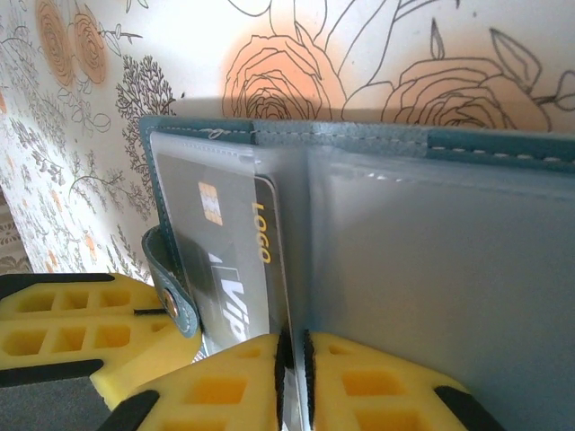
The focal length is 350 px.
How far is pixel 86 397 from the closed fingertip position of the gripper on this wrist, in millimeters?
62

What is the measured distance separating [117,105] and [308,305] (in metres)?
0.12

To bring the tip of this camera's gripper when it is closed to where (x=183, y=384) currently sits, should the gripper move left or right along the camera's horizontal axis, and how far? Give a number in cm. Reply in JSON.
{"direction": "left", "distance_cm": 2.1}

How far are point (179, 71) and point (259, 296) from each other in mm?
71

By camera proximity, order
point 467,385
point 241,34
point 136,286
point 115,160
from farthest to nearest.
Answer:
point 115,160, point 136,286, point 241,34, point 467,385

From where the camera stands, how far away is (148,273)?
0.593 feet

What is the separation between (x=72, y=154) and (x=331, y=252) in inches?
7.58

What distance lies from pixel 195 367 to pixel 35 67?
0.21 meters

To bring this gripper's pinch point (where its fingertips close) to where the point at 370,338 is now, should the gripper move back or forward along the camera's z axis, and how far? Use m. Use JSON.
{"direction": "back", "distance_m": 0.018}

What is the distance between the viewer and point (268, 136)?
0.08 meters

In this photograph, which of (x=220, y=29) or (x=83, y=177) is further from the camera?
(x=83, y=177)

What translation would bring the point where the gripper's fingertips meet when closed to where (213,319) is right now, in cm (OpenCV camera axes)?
(-2.7, -0.1, 2.5)

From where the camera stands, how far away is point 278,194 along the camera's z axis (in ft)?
0.24

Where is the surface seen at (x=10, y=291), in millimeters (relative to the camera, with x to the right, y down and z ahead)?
(-97, 26, 120)

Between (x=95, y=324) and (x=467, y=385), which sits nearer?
(x=467, y=385)

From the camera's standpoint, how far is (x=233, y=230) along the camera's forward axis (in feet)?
0.29

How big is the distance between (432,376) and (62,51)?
0.20 m

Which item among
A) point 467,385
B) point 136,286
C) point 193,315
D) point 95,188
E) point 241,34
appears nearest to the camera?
point 467,385

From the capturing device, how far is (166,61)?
10.8 centimetres

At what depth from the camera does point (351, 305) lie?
0.245ft

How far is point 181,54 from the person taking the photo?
0.10 metres

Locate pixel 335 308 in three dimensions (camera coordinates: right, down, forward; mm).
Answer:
(10, 21, 78)

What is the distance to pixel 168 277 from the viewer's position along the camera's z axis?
0.343 feet

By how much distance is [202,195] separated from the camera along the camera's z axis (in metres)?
0.09

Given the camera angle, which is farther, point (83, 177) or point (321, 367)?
point (83, 177)

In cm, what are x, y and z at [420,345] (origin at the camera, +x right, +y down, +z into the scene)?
(2.5, 2.5, 6.7)
